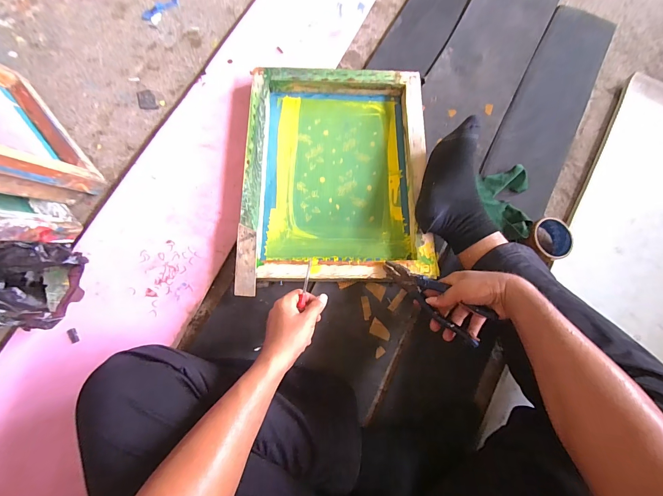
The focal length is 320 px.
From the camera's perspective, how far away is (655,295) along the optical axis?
604 mm

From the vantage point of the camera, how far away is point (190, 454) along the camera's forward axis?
0.340 metres

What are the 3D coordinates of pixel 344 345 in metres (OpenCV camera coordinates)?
(0.023, 0.179, 0.584)

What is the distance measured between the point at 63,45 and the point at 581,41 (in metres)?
1.237

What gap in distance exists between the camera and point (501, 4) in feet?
2.545

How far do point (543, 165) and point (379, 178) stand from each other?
35.1 centimetres

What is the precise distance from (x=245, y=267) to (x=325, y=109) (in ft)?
1.321

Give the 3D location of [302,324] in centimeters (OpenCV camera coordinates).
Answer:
(-4.3, 11.4, 47.3)

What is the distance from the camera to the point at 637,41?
0.778 metres

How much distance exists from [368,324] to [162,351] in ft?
1.125

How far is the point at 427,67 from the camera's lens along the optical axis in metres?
0.751

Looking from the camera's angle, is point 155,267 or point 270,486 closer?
point 270,486

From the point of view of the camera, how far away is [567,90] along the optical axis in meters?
0.724

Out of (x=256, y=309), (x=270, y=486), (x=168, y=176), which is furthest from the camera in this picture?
(x=168, y=176)

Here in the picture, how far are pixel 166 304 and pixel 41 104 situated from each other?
524 mm

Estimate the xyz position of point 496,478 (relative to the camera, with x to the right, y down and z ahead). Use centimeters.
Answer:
(24.6, 34.4, 48.0)

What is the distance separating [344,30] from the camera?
77.0 cm

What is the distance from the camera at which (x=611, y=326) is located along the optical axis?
44.9 centimetres

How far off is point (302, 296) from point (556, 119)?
2.266 feet

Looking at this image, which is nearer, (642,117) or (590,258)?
(590,258)

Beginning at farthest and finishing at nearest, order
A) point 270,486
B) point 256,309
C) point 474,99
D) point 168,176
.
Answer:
point 474,99
point 168,176
point 256,309
point 270,486

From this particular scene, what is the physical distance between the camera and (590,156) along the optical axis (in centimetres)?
70.1
